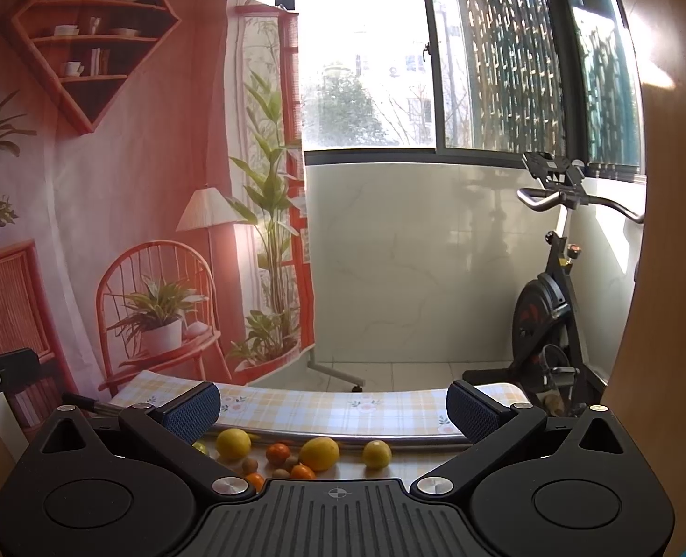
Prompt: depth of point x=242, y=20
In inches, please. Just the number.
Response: 38.1

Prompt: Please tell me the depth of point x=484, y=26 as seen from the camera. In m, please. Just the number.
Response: 1.405

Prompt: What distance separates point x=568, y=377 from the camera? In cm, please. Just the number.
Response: 80.8

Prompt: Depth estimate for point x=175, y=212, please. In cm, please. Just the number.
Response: 93.7

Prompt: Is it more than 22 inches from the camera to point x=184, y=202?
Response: Yes.

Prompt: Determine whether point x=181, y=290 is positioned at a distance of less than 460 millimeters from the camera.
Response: No.

